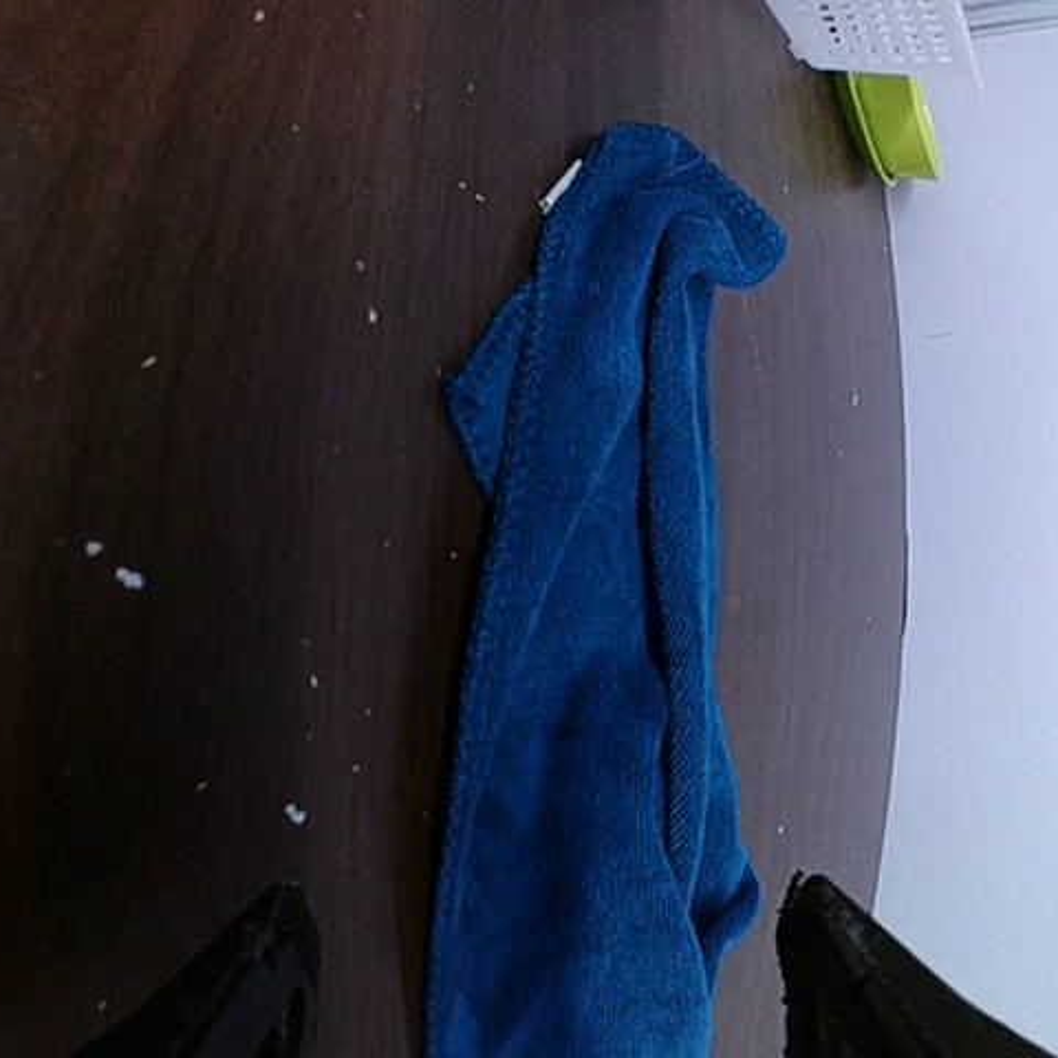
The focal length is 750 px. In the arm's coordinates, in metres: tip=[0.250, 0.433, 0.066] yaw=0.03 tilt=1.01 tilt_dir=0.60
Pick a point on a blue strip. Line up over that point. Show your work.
Blue strip: at (596, 618)
Going straight down, the gripper lands at: (325, 841)
Error right in the picture: about 0.071 m
Error up in the picture: about 0.038 m
Picture right, in the arm's axes = (cos(yaw), sin(yaw)) = (cos(0.03), sin(0.03)) = (1.000, 0.030)
Picture up, in the arm's axes = (-sin(yaw), cos(yaw)) = (-0.030, 1.000)
Move = error right * picture right + error up * picture up = 0.071 * (1.000, 0.030) + 0.038 * (-0.030, 1.000) = (0.070, 0.040) m
Target = tip + move = (0.250, 0.433) + (0.070, 0.040) = (0.320, 0.473) m
Length of the move = sqrt(0.070^2 + 0.040^2) = 0.081 m
Already lined up (within 0.02 m)? 0.081 >= 0.02, so no
